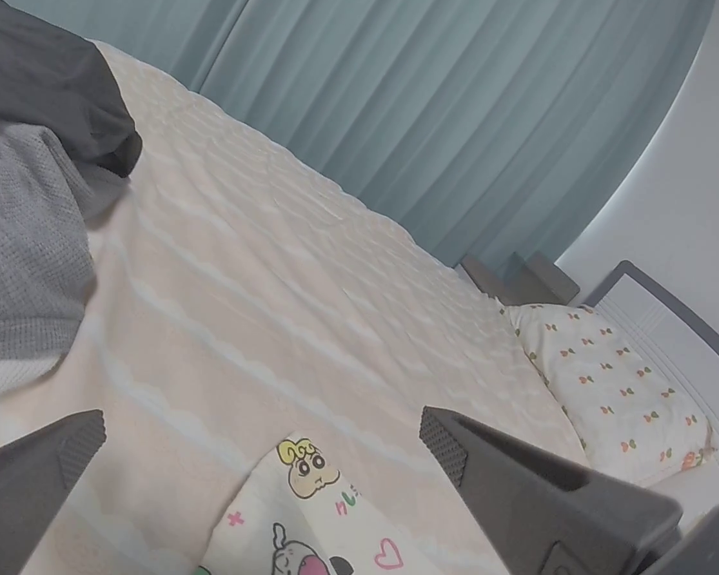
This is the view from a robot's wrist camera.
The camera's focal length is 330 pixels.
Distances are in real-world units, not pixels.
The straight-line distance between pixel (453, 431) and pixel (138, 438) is 0.159 metres.
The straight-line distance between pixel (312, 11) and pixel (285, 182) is 0.793 metres.
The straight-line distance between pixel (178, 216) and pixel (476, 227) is 1.350 metres.
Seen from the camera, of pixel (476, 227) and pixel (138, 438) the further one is pixel (476, 227).
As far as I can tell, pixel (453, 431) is 0.090 metres from the camera.
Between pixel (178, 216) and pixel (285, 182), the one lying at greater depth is pixel (285, 182).
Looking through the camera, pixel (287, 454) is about 0.206 metres away.
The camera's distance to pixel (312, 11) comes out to 0.947 metres.
